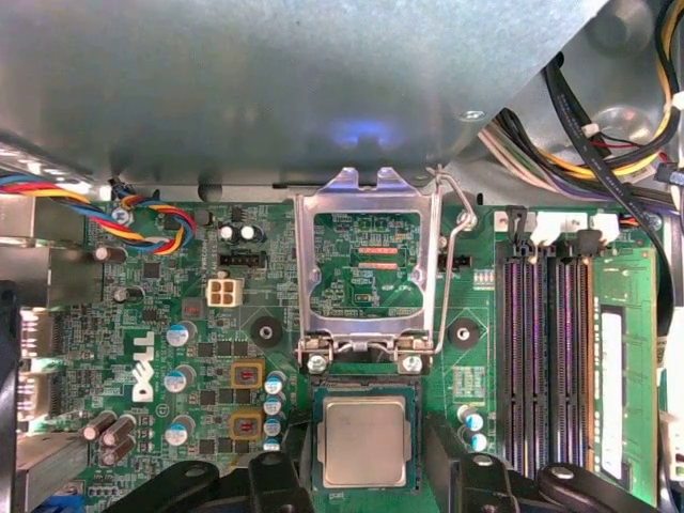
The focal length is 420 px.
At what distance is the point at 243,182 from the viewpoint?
16.6cm

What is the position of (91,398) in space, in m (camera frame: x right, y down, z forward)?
(-0.095, 0.052, 0.159)

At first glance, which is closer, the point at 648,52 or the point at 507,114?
the point at 507,114

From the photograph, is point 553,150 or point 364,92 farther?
point 553,150

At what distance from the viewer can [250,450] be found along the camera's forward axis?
0.16 m

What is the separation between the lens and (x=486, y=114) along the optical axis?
0.318 feet

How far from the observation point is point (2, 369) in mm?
105

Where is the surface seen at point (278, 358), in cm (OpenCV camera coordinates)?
(-2.4, 3.7, 16.1)

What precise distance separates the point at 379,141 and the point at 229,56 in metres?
0.05

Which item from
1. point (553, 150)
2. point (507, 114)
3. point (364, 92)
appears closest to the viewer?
point (364, 92)

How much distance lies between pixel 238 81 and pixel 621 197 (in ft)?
0.46

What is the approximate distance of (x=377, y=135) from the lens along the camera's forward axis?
0.11 m

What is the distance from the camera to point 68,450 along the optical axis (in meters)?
0.15

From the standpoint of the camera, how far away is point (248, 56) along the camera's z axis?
7.2 centimetres

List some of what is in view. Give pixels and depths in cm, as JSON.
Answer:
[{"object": "cpu", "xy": [363, 440], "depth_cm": 15.3}, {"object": "green motherboard", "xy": [193, 354], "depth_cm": 16.1}, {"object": "metal load plate", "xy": [363, 268], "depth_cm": 16.4}]

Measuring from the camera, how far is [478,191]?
17.6cm

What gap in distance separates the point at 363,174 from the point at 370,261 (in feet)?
0.11

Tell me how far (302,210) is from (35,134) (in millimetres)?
77
